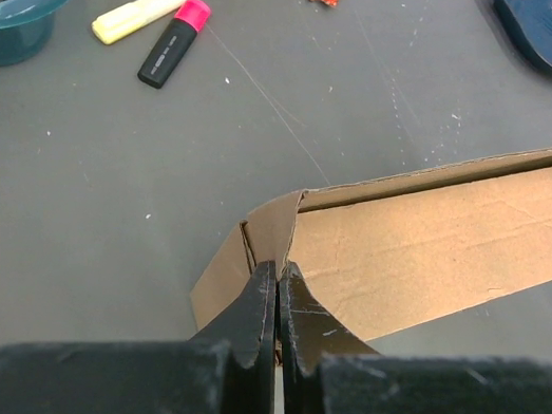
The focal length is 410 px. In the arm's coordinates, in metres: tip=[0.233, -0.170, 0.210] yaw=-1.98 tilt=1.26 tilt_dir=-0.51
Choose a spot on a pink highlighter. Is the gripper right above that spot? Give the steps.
Pink highlighter: at (183, 29)
Spot straight below the gripper: (203, 330)
Offset right in the image ≈ -0.043 m
Offset up in the image ≈ 0.276 m
Image right, in the arm's axes = (cos(yaw), sin(yaw)) = (cos(-1.98), sin(-1.98)) = (-0.398, -0.917)
Image up, in the arm's axes = (-sin(yaw), cos(yaw)) = (0.917, -0.398)
Move = offset right · image right + offset up · image up = -0.043 · (-0.398, -0.917) + 0.276 · (0.917, -0.398) = (0.270, -0.070) m
Goal = tip + move = (0.233, -0.170) + (0.270, -0.070) = (0.503, -0.240) m
Length of the move = √(0.270² + (-0.070)²) = 0.279 m
Lined up (within 0.02 m)? 0.279 ≥ 0.02, so no
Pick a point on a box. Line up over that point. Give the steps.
Box: at (396, 252)
Spot straight below the gripper: (203, 330)
Offset right in the image ≈ 0.062 m
Offset up in the image ≈ 0.019 m
Image right, in the arm's axes = (cos(yaw), sin(yaw)) = (cos(-1.98), sin(-1.98)) = (-0.398, -0.917)
Image up, in the arm's axes = (-sin(yaw), cos(yaw)) = (0.917, -0.398)
Move = offset right · image right + offset up · image up = 0.062 · (-0.398, -0.917) + 0.019 · (0.917, -0.398) = (-0.007, -0.064) m
Goal = tip + move = (0.233, -0.170) + (-0.007, -0.064) = (0.226, -0.234) m
Length of the move = √((-0.007)² + (-0.064)²) = 0.064 m
Lined up to begin with (within 0.02 m)? 0.064 ≥ 0.02, so no
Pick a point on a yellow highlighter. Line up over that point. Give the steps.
Yellow highlighter: at (131, 17)
Spot straight below the gripper: (203, 330)
Offset right in the image ≈ -0.091 m
Offset up in the image ≈ 0.277 m
Image right, in the arm's axes = (cos(yaw), sin(yaw)) = (cos(-1.98), sin(-1.98)) = (-0.398, -0.917)
Image up, in the arm's axes = (-sin(yaw), cos(yaw)) = (0.917, -0.398)
Move = offset right · image right + offset up · image up = -0.091 · (-0.398, -0.917) + 0.277 · (0.917, -0.398) = (0.290, -0.027) m
Goal = tip + move = (0.233, -0.170) + (0.290, -0.027) = (0.523, -0.197) m
Length of the move = √(0.290² + (-0.027)²) = 0.291 m
Lined up to begin with (within 0.02 m)? 0.291 ≥ 0.02, so no
